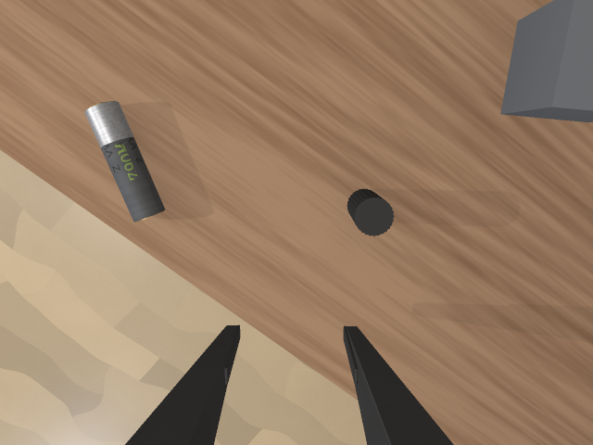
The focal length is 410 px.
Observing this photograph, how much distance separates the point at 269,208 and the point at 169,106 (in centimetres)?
6.2

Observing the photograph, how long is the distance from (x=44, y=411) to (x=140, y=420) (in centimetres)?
5.0

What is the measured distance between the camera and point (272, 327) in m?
0.20

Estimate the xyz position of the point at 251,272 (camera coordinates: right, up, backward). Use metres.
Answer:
(-0.021, -0.023, -0.191)

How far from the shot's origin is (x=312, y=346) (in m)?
0.20

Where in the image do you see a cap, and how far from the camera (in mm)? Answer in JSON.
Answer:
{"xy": [370, 212], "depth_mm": 155}

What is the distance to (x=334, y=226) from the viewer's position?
18.6 cm

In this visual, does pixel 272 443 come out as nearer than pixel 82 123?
No

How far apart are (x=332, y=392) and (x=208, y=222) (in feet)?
0.34

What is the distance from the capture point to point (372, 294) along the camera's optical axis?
0.630 ft

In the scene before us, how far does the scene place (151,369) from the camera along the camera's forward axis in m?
0.20

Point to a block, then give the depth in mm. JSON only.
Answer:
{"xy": [552, 63], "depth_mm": 140}

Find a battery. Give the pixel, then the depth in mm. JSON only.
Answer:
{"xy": [124, 159], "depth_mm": 169}

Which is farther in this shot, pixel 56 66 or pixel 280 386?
pixel 280 386

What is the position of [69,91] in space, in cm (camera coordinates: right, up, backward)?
(-10.0, 5.7, -17.7)

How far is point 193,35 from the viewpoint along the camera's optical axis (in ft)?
0.56

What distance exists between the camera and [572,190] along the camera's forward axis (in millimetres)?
180

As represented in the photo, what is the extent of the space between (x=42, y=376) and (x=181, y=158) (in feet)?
0.44

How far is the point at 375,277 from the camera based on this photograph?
0.624ft
